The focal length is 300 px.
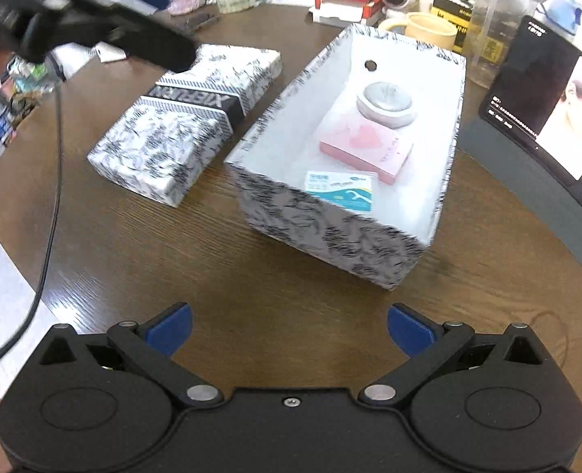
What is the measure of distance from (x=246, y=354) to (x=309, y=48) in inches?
19.23

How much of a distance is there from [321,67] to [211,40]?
0.36 m

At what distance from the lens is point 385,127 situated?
0.33 m

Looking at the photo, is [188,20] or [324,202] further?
[188,20]

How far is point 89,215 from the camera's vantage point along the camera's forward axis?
33.2cm

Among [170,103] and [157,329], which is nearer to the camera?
[157,329]

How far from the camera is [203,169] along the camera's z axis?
34.6cm

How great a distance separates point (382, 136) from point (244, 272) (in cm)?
21.3

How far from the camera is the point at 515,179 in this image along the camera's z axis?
1.025ft

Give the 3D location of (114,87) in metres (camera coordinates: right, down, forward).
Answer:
(-0.343, -0.288, 0.467)

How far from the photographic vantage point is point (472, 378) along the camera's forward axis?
5.6cm

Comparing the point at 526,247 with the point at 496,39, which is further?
the point at 496,39

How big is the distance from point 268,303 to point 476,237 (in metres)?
0.23

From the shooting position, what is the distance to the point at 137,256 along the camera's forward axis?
301 mm

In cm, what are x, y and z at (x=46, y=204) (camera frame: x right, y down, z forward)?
(-37.5, -4.8, 35.1)

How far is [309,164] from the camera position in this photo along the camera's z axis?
333mm

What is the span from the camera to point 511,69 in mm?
293

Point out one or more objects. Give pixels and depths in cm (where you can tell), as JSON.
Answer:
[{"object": "open patterned box", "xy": [335, 245], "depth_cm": 24.0}, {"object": "tablet", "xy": [555, 127]}, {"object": "round brown tabletop", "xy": [254, 298], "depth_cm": 27.3}, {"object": "round white tin", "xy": [386, 105], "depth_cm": 33.5}]
